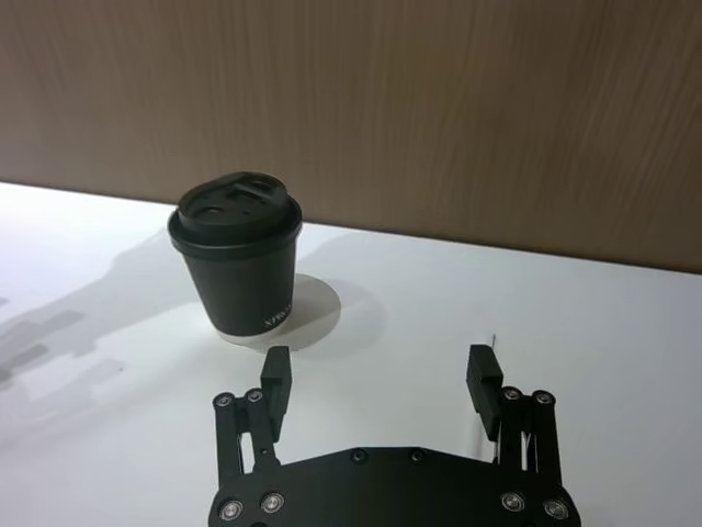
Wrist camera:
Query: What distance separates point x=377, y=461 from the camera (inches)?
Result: About 4.4 in from the camera.
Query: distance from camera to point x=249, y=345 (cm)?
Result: Roughly 32.5 cm.
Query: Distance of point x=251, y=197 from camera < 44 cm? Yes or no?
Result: Yes.
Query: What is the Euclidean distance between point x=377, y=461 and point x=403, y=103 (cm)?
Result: That's roughly 33.3 cm.
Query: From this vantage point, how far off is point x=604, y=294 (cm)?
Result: Estimated at 38.5 cm.
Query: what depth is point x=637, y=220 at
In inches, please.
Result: About 15.5 in from the camera.
